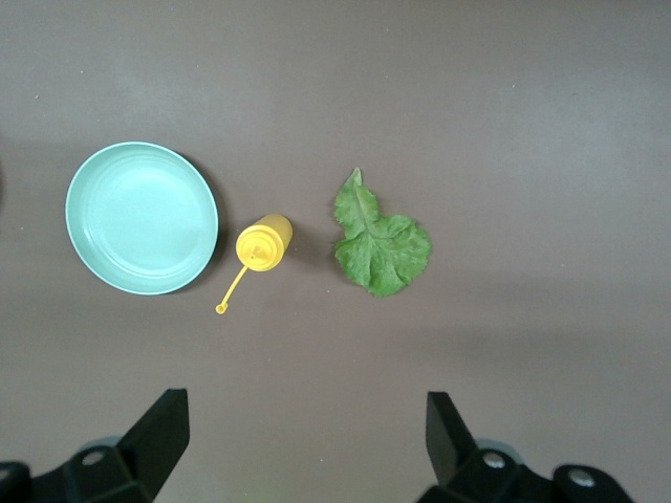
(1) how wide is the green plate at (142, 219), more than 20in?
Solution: no
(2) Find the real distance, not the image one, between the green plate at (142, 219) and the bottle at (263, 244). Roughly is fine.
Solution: 24cm
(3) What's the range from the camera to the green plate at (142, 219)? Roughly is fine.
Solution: 54cm
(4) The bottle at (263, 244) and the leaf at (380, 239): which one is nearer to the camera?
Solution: the bottle
